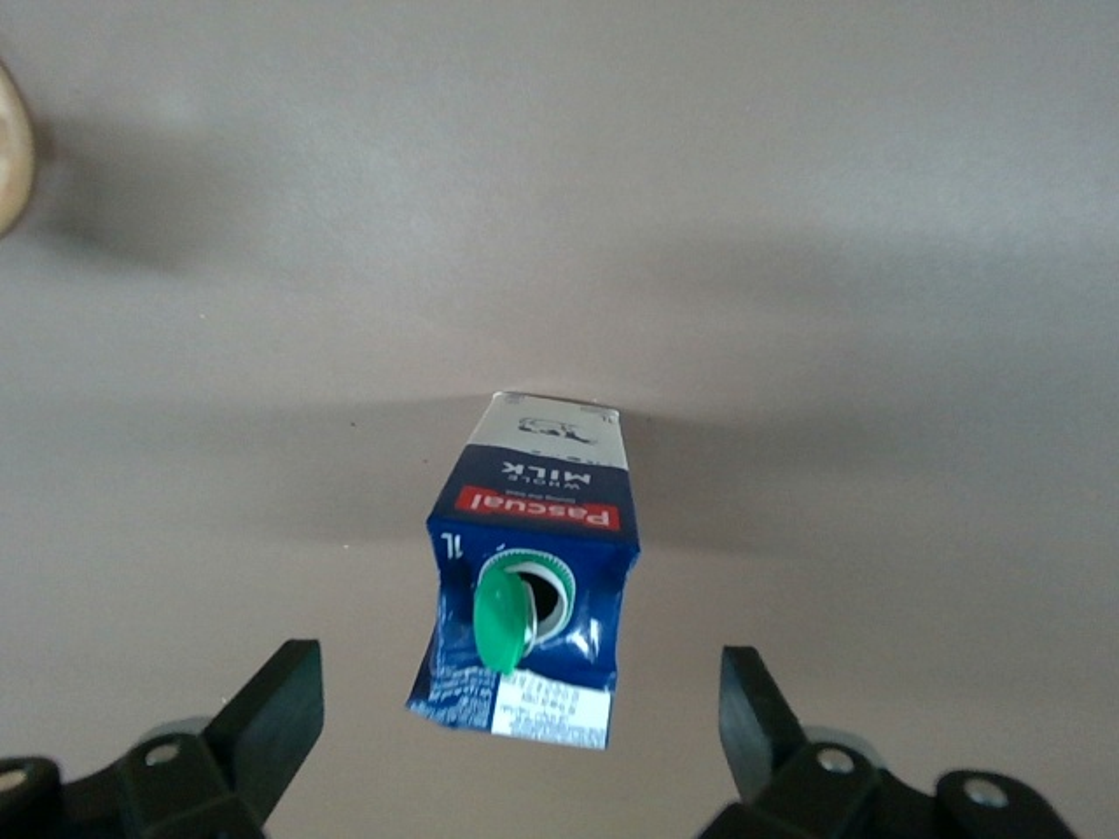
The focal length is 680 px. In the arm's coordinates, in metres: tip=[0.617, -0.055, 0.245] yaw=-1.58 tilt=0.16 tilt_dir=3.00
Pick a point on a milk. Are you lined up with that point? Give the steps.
Milk: at (523, 575)
Spot straight below the gripper: (536, 578)
Error right in the image ≈ -0.005 m
Error up in the image ≈ 0.000 m
Image right, in the arm's axes = (cos(yaw), sin(yaw)) = (cos(-1.58), sin(-1.58)) = (-0.009, -1.000)
Image up, in the arm's axes = (-sin(yaw), cos(yaw)) = (1.000, -0.009)
Move = error right × image right + error up × image up = -0.005 × (-0.009, -1.000) + 0.000 × (1.000, -0.009) = (0.000, 0.005) m
Goal = tip + move = (0.617, -0.055) + (0.000, 0.005) = (0.617, -0.050) m
Distance to move = √(0.000² + 0.005²) = 0.005 m
Lined up (within 0.02 m)? 0.005 < 0.02, so yes
